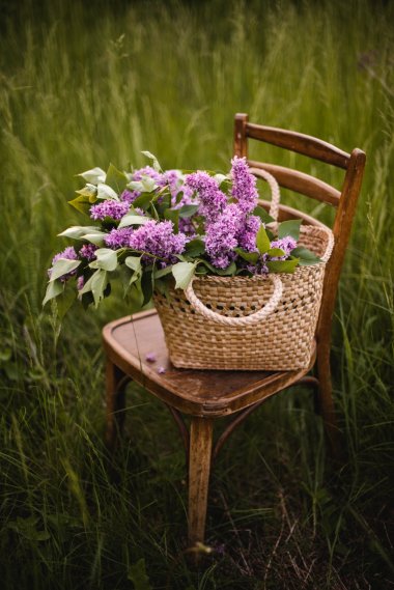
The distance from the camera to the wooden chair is 1.98 m.
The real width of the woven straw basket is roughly 0.43 m.
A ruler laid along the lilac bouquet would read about 0.60 m.
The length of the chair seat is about 0.45 m.
